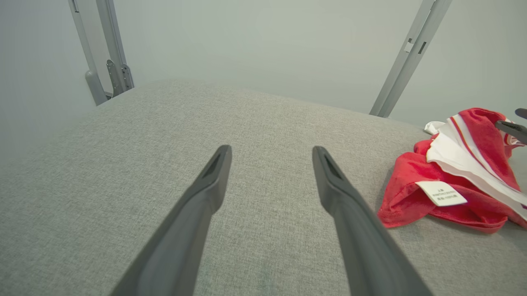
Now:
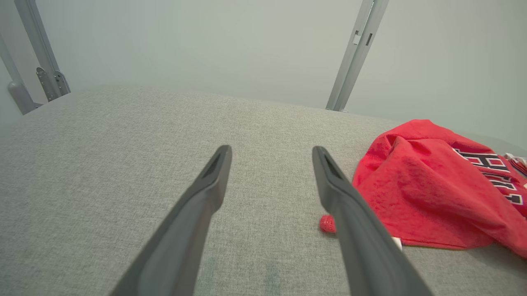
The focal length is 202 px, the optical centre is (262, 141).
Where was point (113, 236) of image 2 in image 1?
hidden
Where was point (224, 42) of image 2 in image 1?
[275, 45]
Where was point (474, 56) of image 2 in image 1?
out of view
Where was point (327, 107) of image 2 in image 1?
[370, 113]
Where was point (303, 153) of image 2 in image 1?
[357, 155]
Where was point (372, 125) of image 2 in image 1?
[424, 134]
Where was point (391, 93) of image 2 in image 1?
[442, 104]
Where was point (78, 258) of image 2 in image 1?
hidden
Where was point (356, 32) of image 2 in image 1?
[409, 40]
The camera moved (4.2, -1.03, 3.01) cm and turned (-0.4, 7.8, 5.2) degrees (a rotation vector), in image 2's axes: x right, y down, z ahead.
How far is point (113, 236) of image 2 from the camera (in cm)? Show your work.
Same point in image 1: hidden, so can't triangulate
Estimated depth ~ 16.0 cm
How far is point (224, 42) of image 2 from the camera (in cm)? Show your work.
Same point in image 1: (275, 45)
Lens distortion: small
Corrected for the turn = (275, 45) rotated by (0.4, -7.8, -5.2) degrees = (239, 43)
Parallax in x = 239 - 224 = 15 px
Pixels from centre = 239 - 262 = -23 px
Depth = (focal length * move right - pixels from centre * move ahead) / parallax = (202 * 4.2 - (-23) * 3.01) / 15 = (848.4 - (-69.23)) / 15 = 917.63 / 15 = 61.2 cm
